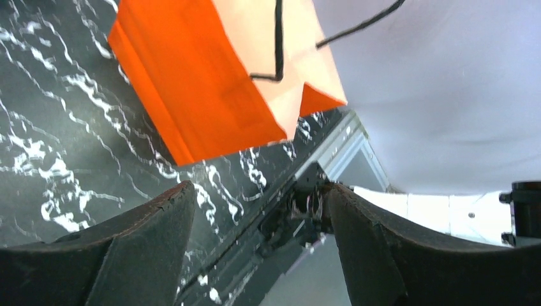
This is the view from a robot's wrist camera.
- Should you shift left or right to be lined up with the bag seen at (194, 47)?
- left
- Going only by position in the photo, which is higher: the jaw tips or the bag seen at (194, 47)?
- the bag seen at (194, 47)
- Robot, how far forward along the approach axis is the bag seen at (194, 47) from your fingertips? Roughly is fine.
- 153 mm
